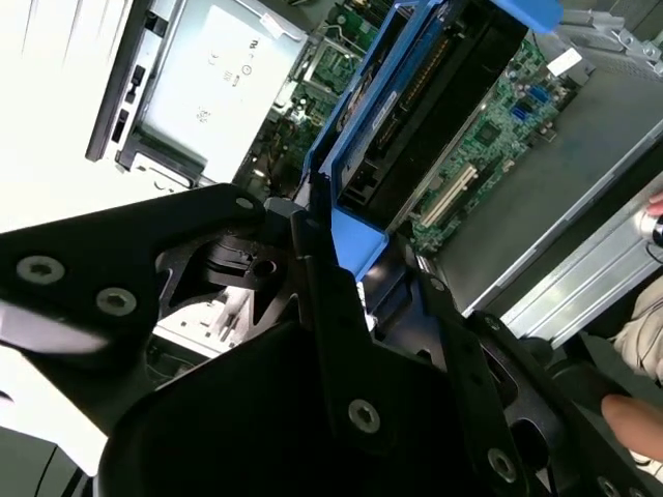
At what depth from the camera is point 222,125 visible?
0.977 ft

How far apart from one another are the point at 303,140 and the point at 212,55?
17.6cm

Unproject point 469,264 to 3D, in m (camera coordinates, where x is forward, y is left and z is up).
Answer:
(0.420, -0.144, -0.019)

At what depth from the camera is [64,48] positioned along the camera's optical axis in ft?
0.858

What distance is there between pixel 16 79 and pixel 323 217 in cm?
28.1

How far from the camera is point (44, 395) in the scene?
6.4cm

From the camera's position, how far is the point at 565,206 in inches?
12.67

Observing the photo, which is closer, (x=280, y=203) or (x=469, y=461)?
(x=469, y=461)

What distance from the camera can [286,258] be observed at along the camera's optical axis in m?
0.109

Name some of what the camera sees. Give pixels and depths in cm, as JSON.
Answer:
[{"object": "disk", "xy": [415, 114], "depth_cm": 13.5}]

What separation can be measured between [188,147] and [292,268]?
9.56 inches

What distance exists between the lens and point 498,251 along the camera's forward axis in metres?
0.379

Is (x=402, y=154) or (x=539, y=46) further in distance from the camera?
(x=539, y=46)

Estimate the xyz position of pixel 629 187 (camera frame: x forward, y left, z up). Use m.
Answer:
(0.296, -0.219, 0.043)

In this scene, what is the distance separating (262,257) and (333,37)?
344mm

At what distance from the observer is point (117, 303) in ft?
0.218

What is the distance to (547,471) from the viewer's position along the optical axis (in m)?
0.091

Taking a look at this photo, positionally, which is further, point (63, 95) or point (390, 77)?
point (63, 95)
